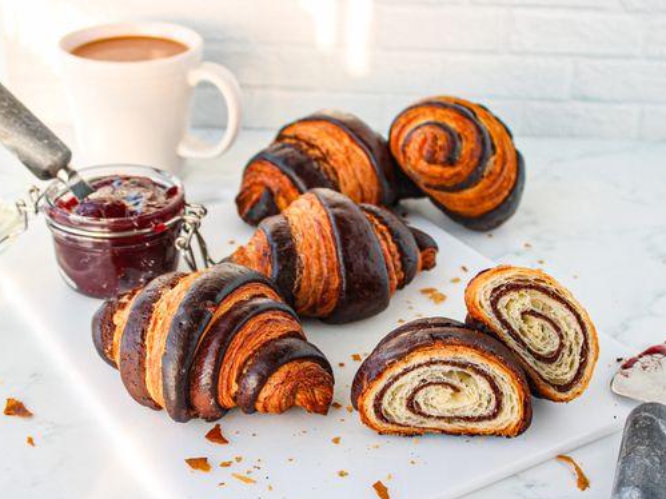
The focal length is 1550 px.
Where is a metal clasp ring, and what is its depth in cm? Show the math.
Location: (194, 232)
Edges: (190, 204), (196, 270)
Span in the image = √((196 − 190)² + (270 − 204)²) = 66 px
Real span ≈ 3.9 cm
Depth = focal length × real span ÷ span in the image = 1550 × 3.9 ÷ 66 = 91.6 cm
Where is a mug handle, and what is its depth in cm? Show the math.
Location: (232, 111)
Edges: (206, 158), (222, 67)
Span in the image = √((222 − 206)² + (158 − 67)²) = 92 px
Real span ≈ 6.3 cm
Depth = focal length × real span ÷ span in the image = 1550 × 6.3 ÷ 92 = 106.1 cm
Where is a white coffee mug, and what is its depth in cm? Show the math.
Location: (143, 99)
Edges: (64, 84), (239, 115)
Span in the image = √((239 − 64)² + (115 − 84)²) = 178 px
Real span ≈ 12.0 cm
Depth = focal length × real span ÷ span in the image = 1550 × 12.0 ÷ 178 = 104.5 cm
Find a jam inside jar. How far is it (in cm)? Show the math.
Location: (116, 228)
Edges: (58, 263), (182, 188)
Span in the image = √((182 − 58)² + (263 − 188)²) = 145 px
Real span ≈ 8.6 cm
Depth = focal length × real span ÷ span in the image = 1550 × 8.6 ÷ 145 = 91.9 cm
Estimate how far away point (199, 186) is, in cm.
108.0
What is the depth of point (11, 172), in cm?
110.8
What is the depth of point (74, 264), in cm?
92.3
